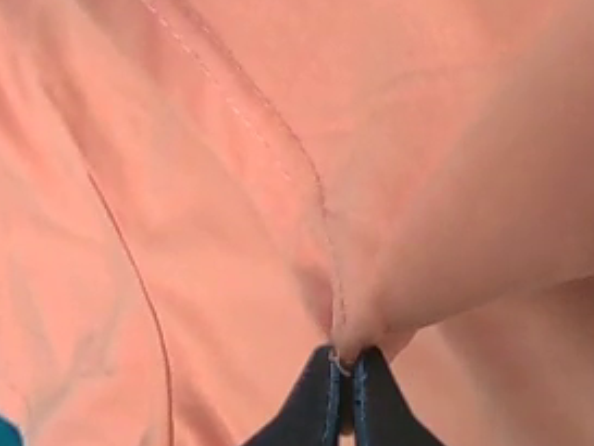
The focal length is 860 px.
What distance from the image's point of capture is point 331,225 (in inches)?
6.75

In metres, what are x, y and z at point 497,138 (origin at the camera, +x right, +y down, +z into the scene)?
(0.034, -0.014, 0.144)

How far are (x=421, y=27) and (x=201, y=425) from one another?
154mm

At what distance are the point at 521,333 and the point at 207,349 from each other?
11.5 cm

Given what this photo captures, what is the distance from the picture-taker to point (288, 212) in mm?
180

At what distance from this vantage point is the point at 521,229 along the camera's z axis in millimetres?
143

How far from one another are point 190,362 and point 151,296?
25 millimetres

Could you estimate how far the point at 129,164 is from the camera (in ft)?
0.866

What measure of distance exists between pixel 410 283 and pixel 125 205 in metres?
0.145

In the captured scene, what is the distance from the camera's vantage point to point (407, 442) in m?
0.097

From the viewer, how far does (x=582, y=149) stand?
136mm

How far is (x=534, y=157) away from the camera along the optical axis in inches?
5.52

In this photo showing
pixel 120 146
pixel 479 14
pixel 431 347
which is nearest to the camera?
pixel 479 14

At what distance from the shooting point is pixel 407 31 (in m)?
0.163

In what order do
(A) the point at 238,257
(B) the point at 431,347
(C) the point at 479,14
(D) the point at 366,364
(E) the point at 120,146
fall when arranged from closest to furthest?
(D) the point at 366,364 → (C) the point at 479,14 → (B) the point at 431,347 → (A) the point at 238,257 → (E) the point at 120,146

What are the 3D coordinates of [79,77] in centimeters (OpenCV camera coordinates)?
(-6.7, -4.5, 27.2)

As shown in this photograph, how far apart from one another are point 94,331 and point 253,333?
9.3cm

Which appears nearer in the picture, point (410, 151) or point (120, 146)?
point (410, 151)

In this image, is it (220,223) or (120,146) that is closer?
(220,223)

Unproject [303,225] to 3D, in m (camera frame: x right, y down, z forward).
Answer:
(0.002, 0.001, 0.178)

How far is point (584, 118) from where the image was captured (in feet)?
0.443

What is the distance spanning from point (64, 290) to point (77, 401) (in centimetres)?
4.2

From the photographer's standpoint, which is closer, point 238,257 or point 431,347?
point 431,347
